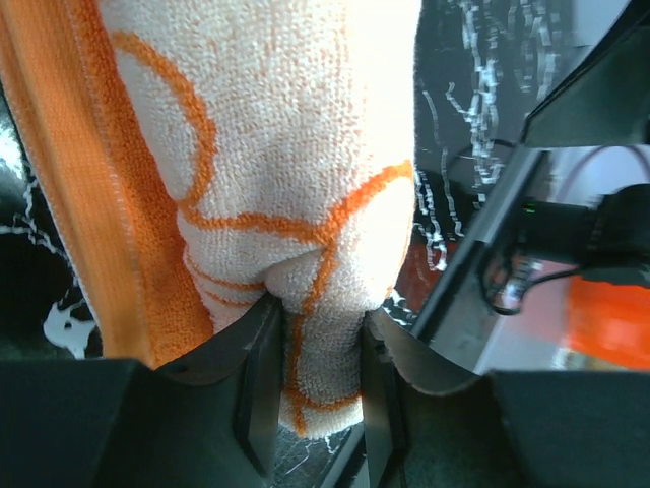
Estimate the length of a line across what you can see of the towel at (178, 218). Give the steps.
Actual size ≈ 10.8 cm
Opposite edges: (54, 218), (411, 218)
Size in pixels = 411 − 54 = 357 px
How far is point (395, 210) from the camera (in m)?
0.108
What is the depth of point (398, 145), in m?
0.103
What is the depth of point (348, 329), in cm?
11.6
